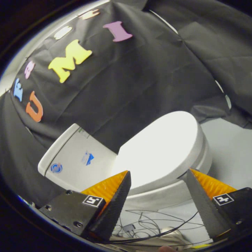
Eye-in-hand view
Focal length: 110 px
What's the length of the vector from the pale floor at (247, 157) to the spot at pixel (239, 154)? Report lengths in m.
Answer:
0.073 m
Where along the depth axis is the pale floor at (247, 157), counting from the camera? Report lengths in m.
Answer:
0.343 m
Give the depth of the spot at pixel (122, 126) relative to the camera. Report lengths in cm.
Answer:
114.5 cm
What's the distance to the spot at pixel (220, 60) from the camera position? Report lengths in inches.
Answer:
13.8 in
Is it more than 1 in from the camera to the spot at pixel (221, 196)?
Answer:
yes
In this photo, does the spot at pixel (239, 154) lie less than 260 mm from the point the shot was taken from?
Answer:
no
